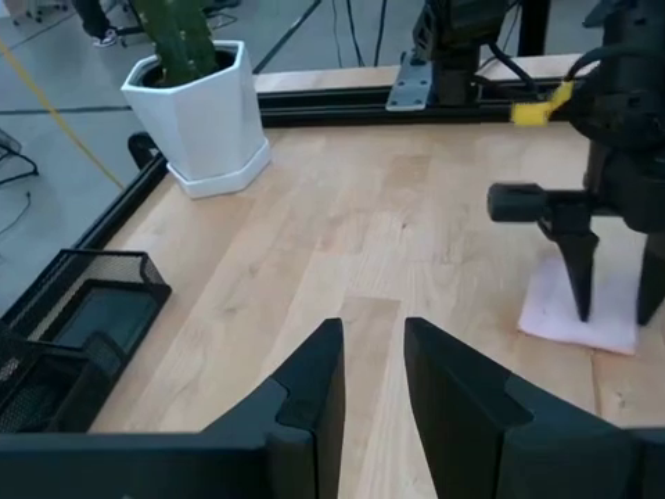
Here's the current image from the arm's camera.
how far is the white plant pot at pixel 201,115 off the gripper centerline, left or right? Tell me briefly. -> 0.145 meters left, approximately.
To center the gripper's aim on the white plant pot at pixel 201,115, which vertical direction in the camera picture? Answer in a sentence. -> I'd say up.
What's the remaining forward stroke to the white plant pot at pixel 201,115? Tell me briefly. -> 0.391 meters or so.
